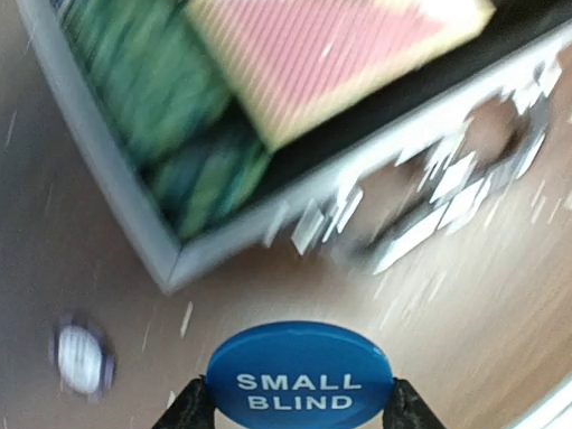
| point (75, 253) → the small white disc at (80, 355) length | 5.4 centimetres |
| range to point (561, 308) | 14.9 centimetres |
| camera-to-point (75, 253) distance | 15.9 centimetres |
| the small white disc at (80, 355) camera depth | 16.5 centimetres |
| lens-to-point (500, 381) distance | 15.5 centimetres |
| range to point (163, 348) | 16.2 centimetres |
| point (561, 308) to point (500, 381) straight line | 4.7 centimetres |
